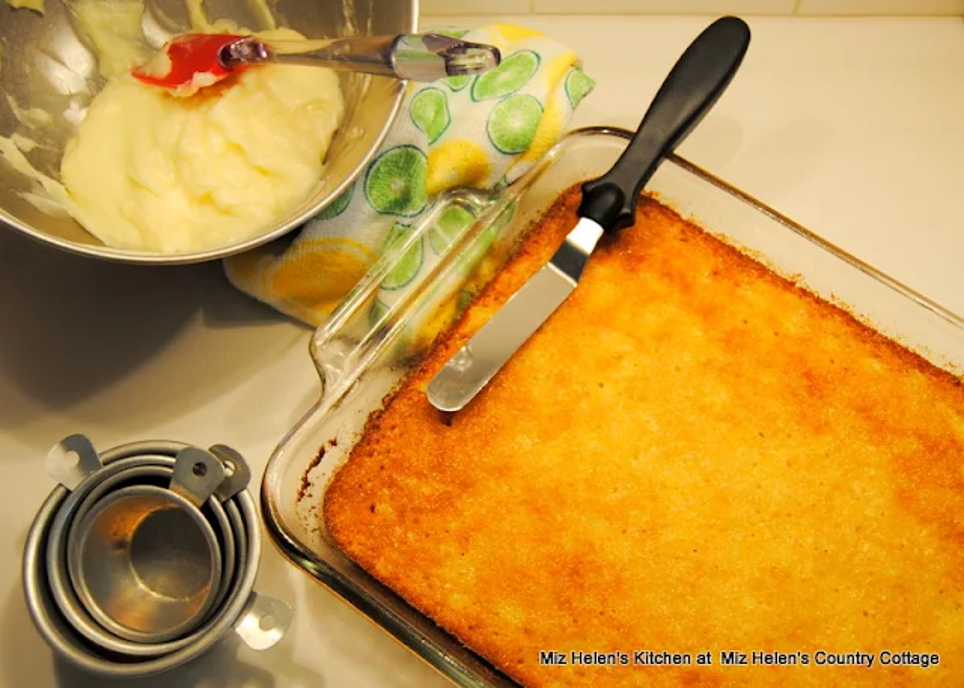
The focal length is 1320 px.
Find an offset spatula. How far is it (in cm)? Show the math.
Pixel: (600, 210)
Opposite edges: (446, 408), (744, 23)
Apparent size = √((744 - 446)² + (408 - 23)²) = 487 px
Real size ≈ 22.7 cm
Depth = focal length · real size / apparent size = 1320 · 22.7 / 487 = 61.5 cm
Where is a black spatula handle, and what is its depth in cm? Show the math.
Pixel: (668, 121)
Opposite edges: (595, 220), (741, 20)
Apparent size = √((741 - 595)² + (220 - 20)²) = 248 px
Real size ≈ 11.5 cm
Depth = focal length · real size / apparent size = 1320 · 11.5 / 248 = 61.2 cm
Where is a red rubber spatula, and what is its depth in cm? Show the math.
Pixel: (333, 54)
Opposite edges: (134, 70), (499, 54)
Apparent size = √((499 - 134)² + (70 - 54)²) = 365 px
Real size ≈ 16.5 cm
Depth = focal length · real size / apparent size = 1320 · 16.5 / 365 = 59.7 cm
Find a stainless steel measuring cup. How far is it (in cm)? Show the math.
Pixel: (222, 616)
Opposite edges: (41, 508), (282, 634)
Apparent size = √((282 - 41)² + (634 - 508)²) = 272 px
Real size ≈ 11.3 cm
Depth = focal length · real size / apparent size = 1320 · 11.3 / 272 = 54.8 cm
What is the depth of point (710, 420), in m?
0.603
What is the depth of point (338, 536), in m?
0.590
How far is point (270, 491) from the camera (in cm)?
57.8
